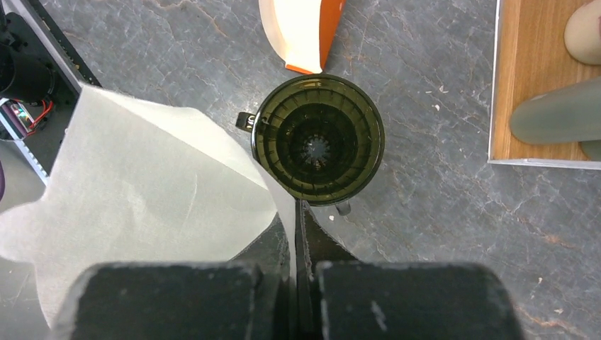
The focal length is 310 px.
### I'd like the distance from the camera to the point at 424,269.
3.4 cm

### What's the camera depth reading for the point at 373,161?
24.6 cm

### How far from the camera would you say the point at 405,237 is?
41.1 cm

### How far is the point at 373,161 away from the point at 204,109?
27.1 cm

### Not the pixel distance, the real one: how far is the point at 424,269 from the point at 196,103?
43.1 cm

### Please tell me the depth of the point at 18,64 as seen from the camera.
37.0 cm

